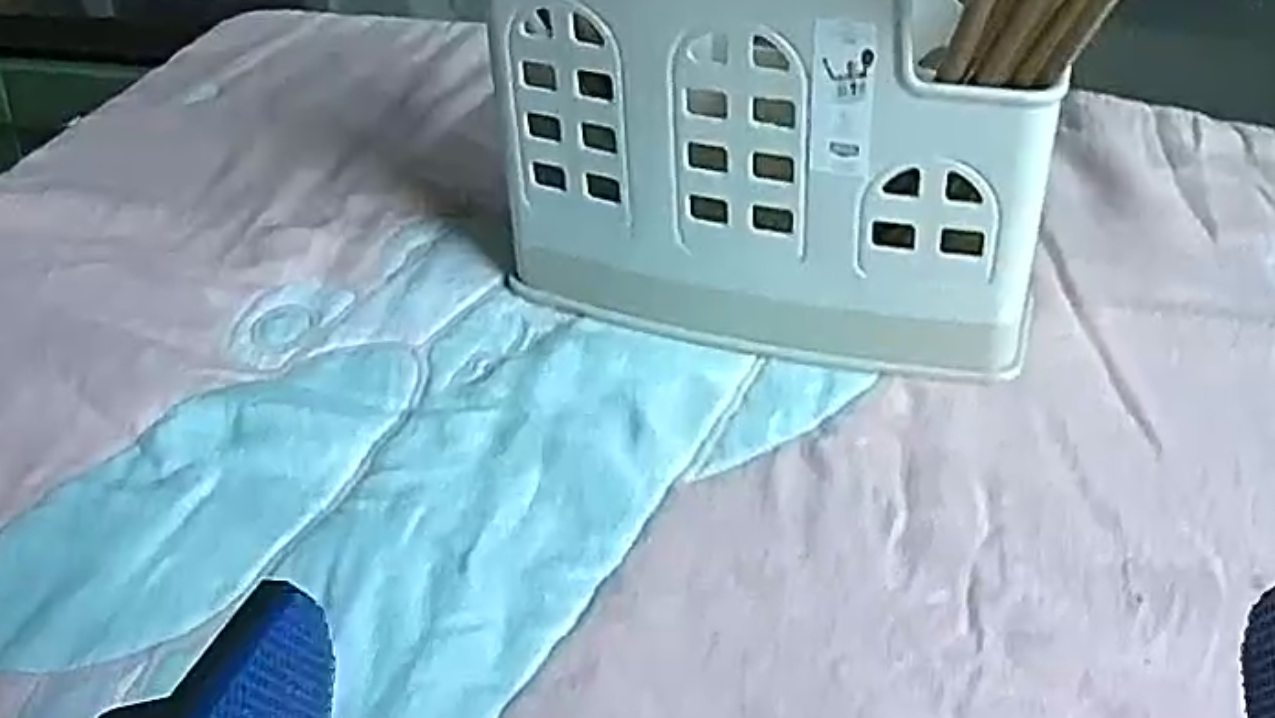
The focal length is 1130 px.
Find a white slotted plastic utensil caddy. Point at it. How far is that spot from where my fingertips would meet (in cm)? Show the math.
Where the fingertips would meet: at (787, 584), depth ≈ 12.9 cm
White slotted plastic utensil caddy: at (737, 163), depth ≈ 36.1 cm
Forward = object depth − fingertip depth = 36.1 − 12.9 = 23.2 cm
Right of the fingertips ≈ -1.4 cm
Down from the fingertips ≈ -7.1 cm
Total distance = √(forward² + right² + down²) = √(23.2² + (-1.4)² + (-7.1)²) = 24.3 cm
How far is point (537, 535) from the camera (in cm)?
32.0
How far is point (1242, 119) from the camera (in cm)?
62.1
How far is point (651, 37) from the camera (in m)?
0.346
